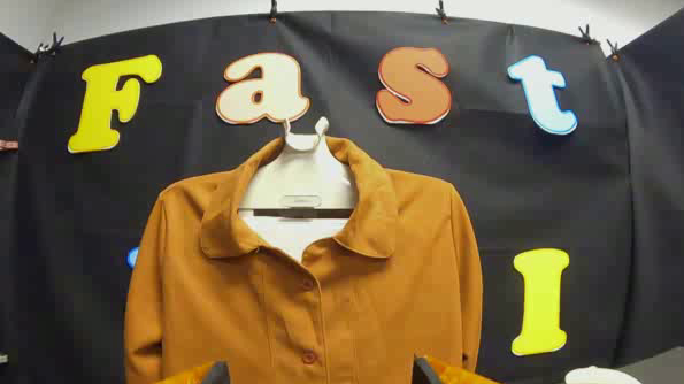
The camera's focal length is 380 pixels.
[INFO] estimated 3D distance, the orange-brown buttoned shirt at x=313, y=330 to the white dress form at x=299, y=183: 20.4cm
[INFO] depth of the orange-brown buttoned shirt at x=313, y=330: 39.4cm
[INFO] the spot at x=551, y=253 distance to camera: 90.6cm
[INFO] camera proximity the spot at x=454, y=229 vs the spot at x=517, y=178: the spot at x=454, y=229
